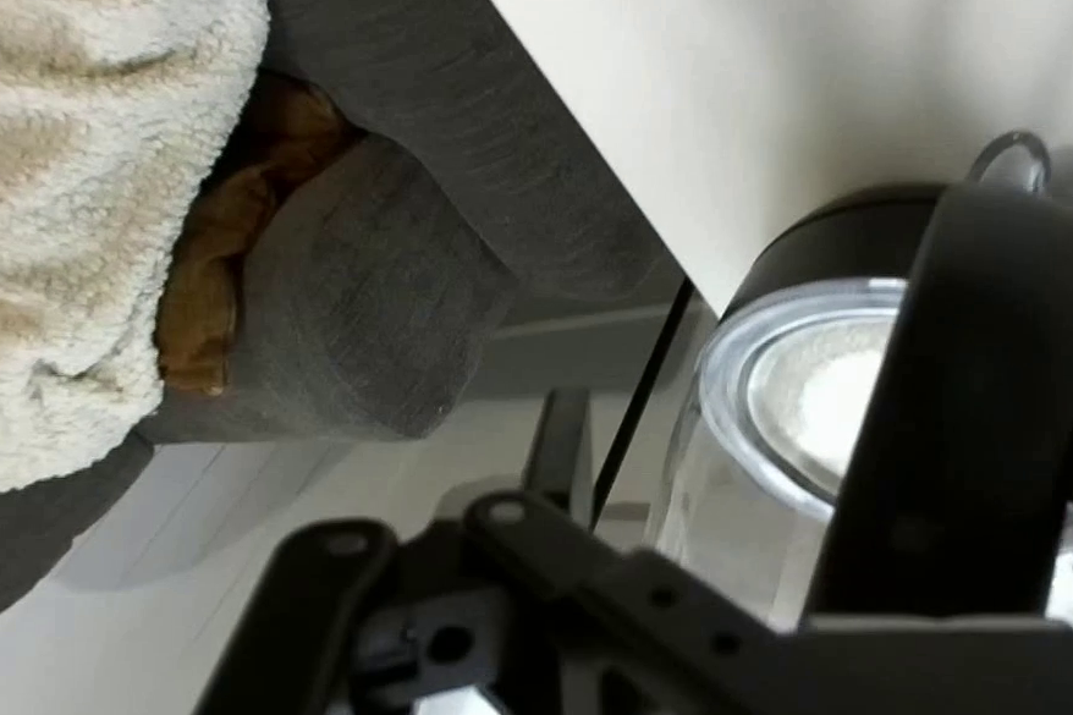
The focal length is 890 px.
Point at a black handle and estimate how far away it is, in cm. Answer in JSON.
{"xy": [953, 400], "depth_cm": 15.6}
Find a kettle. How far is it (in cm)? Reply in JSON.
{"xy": [749, 429], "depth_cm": 32.9}
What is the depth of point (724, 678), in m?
0.080
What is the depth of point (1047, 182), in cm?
27.3
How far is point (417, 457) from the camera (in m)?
1.878
